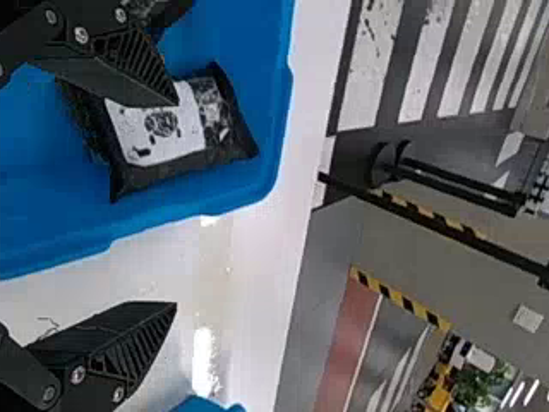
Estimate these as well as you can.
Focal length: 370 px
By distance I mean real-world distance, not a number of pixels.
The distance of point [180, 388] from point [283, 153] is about 343 millimeters.
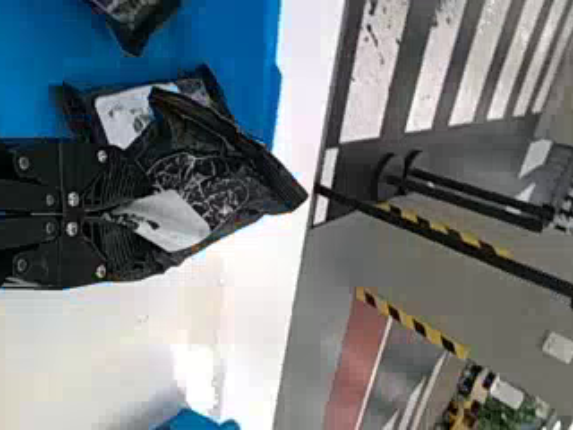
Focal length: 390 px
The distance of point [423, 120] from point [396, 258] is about 951 millimeters.
